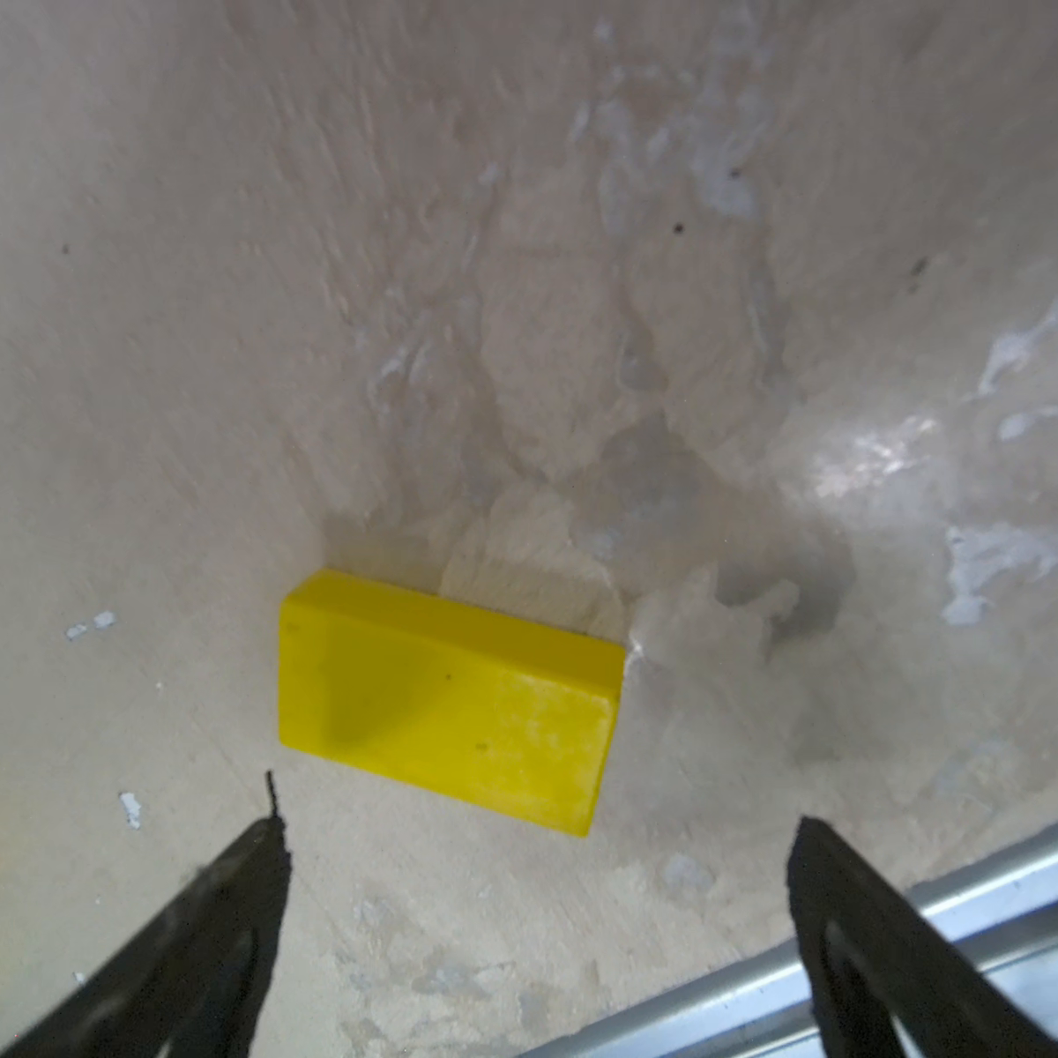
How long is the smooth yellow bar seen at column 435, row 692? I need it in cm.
5.9
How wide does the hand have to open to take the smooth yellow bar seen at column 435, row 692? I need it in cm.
3.2
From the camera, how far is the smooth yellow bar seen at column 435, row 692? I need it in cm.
10.2
